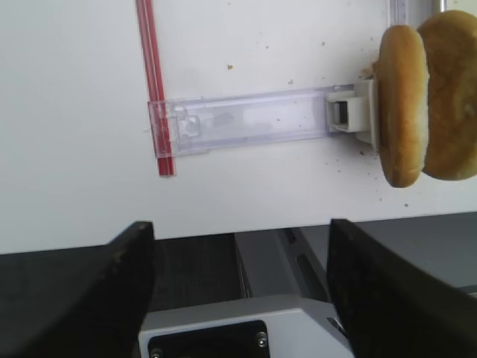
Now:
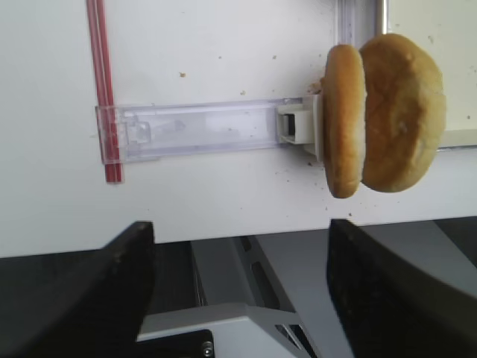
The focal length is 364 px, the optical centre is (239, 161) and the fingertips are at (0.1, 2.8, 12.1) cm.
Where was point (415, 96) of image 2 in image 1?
out of view
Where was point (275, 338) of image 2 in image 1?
[328, 331]
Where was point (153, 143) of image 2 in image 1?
[203, 136]
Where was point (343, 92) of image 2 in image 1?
[404, 75]
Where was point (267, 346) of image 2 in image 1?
[321, 339]
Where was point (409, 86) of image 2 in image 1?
[475, 66]
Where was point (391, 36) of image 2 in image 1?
[453, 13]
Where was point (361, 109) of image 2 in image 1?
[424, 92]
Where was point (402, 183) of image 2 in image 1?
[468, 170]
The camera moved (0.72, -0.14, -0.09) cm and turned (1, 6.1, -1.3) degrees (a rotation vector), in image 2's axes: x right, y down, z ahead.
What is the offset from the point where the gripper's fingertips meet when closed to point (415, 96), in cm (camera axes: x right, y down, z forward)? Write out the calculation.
Same point in image 1: out of view, so can't triangulate
Depth ≈ 17.6 cm
Right of the camera = (x − centre x) × depth / focal length = (415 − 239) × 17.6 / 364 = 8.5 cm
Down from the camera = (y − centre y) × depth / focal length = (96 − 161) × 17.6 / 364 = -3.1 cm
From the fingertips = (right, down, depth) − fingertips = (8.5, -3.1, 17.6) − (0.1, 2.8, 12.1) = (8.4, -5.9, 5.5) cm
If I closed now, would that point be between the fingertips? no
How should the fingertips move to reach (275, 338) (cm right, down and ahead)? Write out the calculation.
Same point in image 1: (328, 331)
Lens distortion: small, but the point shifts too little to triangulate reliably
Depth ≈ 28.6 cm
Right of the camera ≈ 2.8 cm
Down from the camera ≈ 13.7 cm
From the fingertips = (right, down, depth) − fingertips = (2.8, 13.7, 28.6) − (0.1, 2.8, 12.1) = (2.7, 10.9, 16.5) cm
If I closed now, would that point be between the fingertips? no
